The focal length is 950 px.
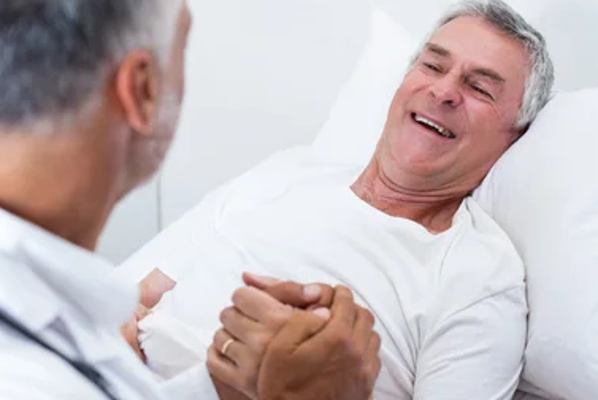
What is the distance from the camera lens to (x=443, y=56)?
158cm

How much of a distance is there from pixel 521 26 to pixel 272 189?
0.50m

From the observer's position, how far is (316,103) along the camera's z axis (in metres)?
2.16

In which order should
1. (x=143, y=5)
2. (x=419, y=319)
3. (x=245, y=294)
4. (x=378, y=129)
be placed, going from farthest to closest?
(x=378, y=129) → (x=419, y=319) → (x=245, y=294) → (x=143, y=5)

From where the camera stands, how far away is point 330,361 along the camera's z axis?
40.4 inches

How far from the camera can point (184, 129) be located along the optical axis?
247 cm

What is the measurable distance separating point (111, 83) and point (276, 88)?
4.82 feet

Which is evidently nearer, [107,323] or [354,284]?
[107,323]

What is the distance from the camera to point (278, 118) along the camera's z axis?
7.35ft

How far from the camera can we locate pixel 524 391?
4.69 feet

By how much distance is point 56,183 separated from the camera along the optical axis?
2.62 ft

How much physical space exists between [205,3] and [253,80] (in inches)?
9.1

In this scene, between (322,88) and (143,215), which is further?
(143,215)

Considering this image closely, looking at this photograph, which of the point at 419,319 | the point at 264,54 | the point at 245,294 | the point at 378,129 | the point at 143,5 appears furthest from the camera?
the point at 264,54

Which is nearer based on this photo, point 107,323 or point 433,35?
point 107,323

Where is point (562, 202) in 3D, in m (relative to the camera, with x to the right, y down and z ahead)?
(0.38, 0.00, 1.41)

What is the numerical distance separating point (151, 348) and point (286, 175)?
0.49m

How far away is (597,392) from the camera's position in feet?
4.22

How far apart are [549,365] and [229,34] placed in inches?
49.4

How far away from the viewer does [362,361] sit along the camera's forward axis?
3.45 feet

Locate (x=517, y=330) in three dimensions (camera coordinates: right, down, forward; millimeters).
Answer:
(305, 182, 1352)

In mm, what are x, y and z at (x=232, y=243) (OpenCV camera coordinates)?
(-108, 71, 1532)

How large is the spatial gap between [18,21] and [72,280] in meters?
0.23
